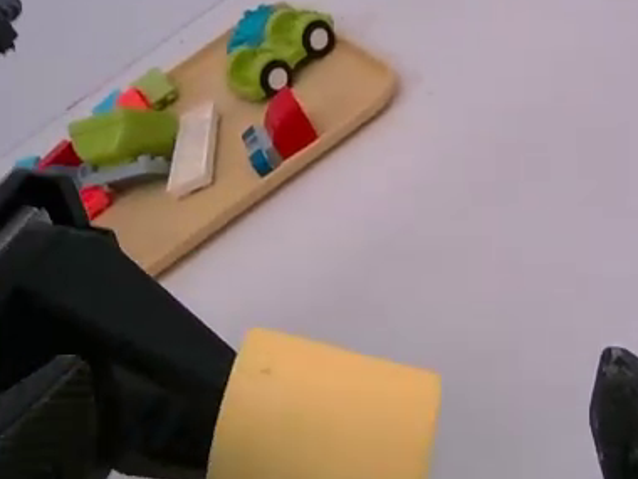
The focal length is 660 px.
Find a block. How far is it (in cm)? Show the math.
Location: (326, 432)
Edge pixels: (216, 432), (428, 466)
Size in pixels = sqrt((428 - 216)^2 + (466 - 432)^2) = 215 px
True size ≈ 3.1 cm
Distance from the camera = focal length * true size / size in pixels = 660 * 3.1 / 215 = 9.5 cm
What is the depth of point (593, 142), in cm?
33.7
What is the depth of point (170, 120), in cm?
52.6
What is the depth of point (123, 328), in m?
0.123
